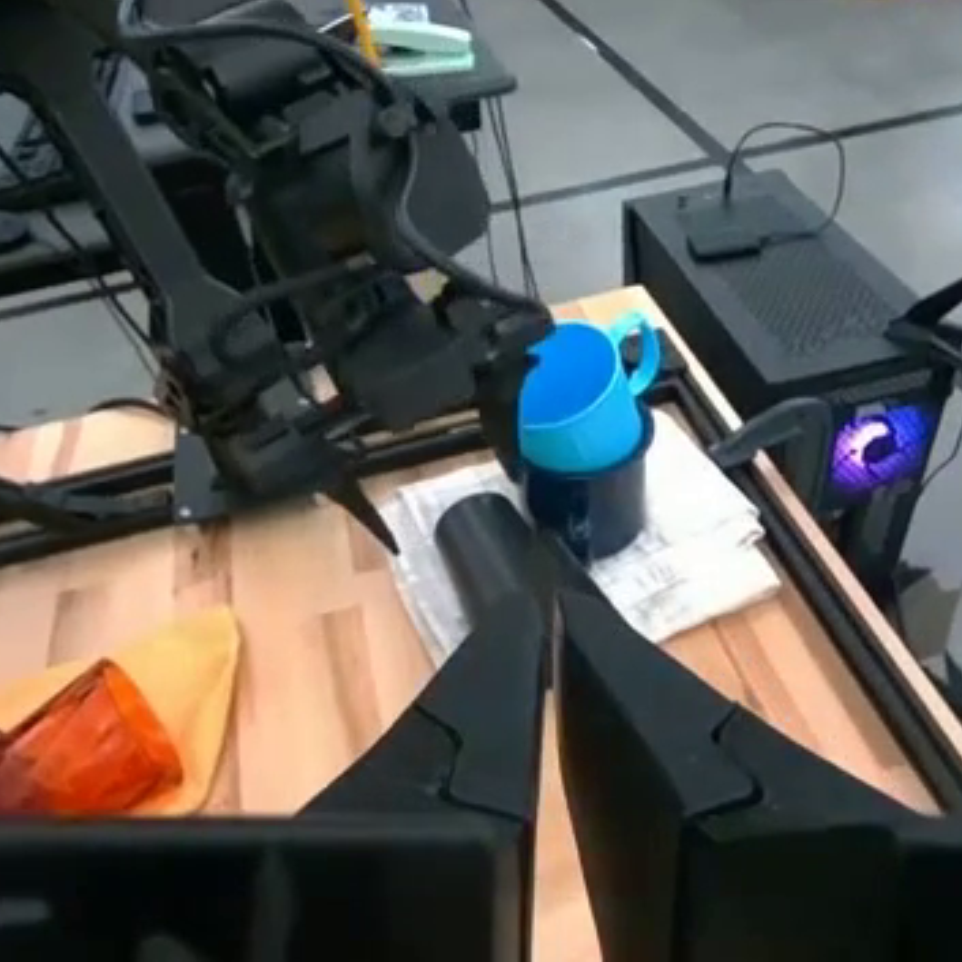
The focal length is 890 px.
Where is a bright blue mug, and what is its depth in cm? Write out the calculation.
Location: (579, 421)
Endpoints: (588, 325), (588, 470)
Apparent span = 470 − 325 = 145 px
Actual span ≈ 9.3 cm
Depth = focal length × actual span / apparent span = 890 × 9.3 / 145 = 57.1 cm
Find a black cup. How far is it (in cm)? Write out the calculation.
Location: (584, 502)
Endpoints: (536, 521), (645, 471)
Apparent span = √((645 − 536)² + (521 − 471)²) = 120 px
Actual span ≈ 8.0 cm
Depth = focal length × actual span / apparent span = 890 × 8.0 / 120 = 59.3 cm
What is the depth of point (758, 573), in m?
0.61
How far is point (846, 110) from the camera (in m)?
3.09
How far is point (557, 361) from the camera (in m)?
0.57
